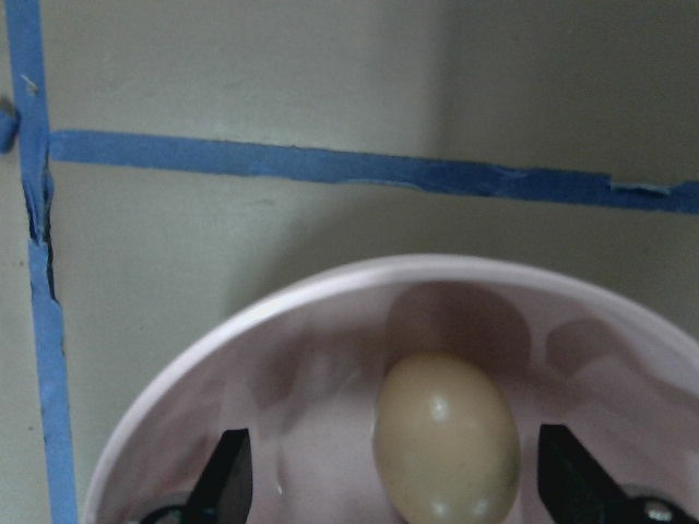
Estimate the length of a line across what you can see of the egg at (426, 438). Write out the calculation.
Physical span ≈ 4.1 cm
Endpoints: (374, 438), (518, 438)
Span in pixels = 518 - 374 = 144 px
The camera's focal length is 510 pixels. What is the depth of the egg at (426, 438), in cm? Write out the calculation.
Depth = focal length * physical span / span in pixels = 510 * 4.1 / 144 = 14.5 cm
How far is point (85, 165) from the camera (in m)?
0.153
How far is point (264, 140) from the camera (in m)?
0.151
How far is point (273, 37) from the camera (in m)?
0.143
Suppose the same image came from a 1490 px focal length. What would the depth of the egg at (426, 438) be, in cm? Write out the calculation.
Depth = focal length * physical span / span in pixels = 1490 * 4.1 / 144 = 42.4 cm
